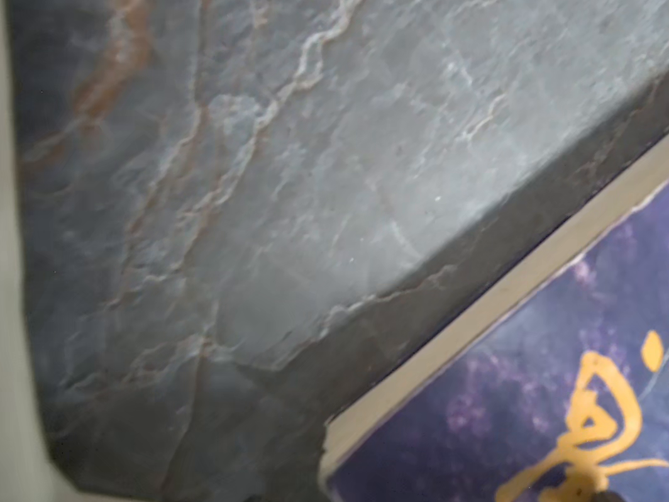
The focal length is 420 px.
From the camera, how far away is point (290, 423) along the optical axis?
0.327 feet

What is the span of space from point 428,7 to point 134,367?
0.318ft

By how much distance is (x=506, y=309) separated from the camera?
0.267ft

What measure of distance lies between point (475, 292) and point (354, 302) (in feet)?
0.095

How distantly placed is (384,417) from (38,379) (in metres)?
0.072

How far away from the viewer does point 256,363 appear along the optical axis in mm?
99

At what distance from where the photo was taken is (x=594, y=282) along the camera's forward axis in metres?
0.078

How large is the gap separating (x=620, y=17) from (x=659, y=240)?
53mm

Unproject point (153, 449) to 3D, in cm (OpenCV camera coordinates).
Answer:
(-3.8, 4.1, 10.1)

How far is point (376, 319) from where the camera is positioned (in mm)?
98

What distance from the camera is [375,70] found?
0.096m

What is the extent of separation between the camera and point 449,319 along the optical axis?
0.097 metres

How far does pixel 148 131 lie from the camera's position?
0.321 ft

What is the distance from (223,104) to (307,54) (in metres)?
0.020

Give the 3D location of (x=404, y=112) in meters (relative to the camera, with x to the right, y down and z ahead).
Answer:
(0.016, -0.029, 0.096)

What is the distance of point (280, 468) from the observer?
0.100 metres

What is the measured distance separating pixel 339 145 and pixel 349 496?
0.069 meters

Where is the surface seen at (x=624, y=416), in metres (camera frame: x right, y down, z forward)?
(0.063, 0.033, 0.079)
